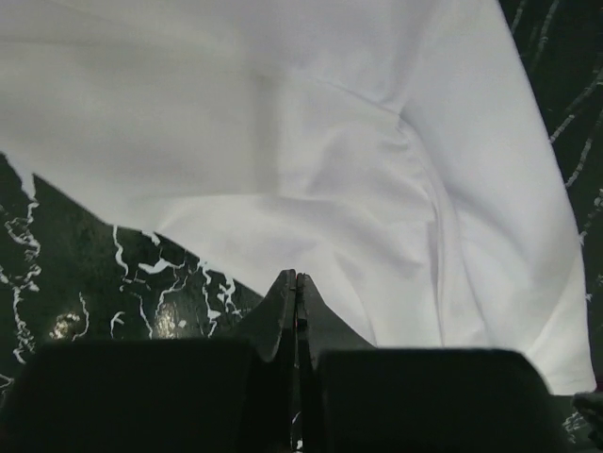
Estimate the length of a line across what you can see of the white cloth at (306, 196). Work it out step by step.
True size ≈ 28.1 cm
Opposite edges: (71, 196), (565, 196)
Size in the image = 565 - 71 = 494 px
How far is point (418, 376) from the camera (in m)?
0.033
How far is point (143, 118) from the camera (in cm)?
15.4
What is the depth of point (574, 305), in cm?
29.6
